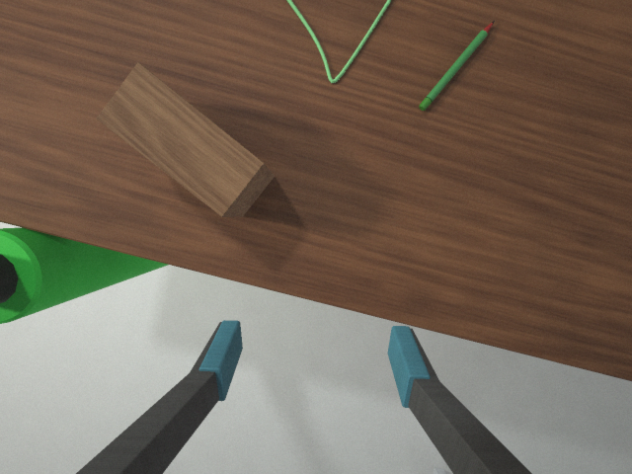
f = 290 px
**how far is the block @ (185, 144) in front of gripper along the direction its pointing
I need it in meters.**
0.108

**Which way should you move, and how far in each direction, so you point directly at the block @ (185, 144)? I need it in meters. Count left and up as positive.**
0.099, 0.082

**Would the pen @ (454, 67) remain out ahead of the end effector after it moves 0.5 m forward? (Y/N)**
N.

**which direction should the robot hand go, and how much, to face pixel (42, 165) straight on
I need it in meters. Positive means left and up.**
0.268, 0.057

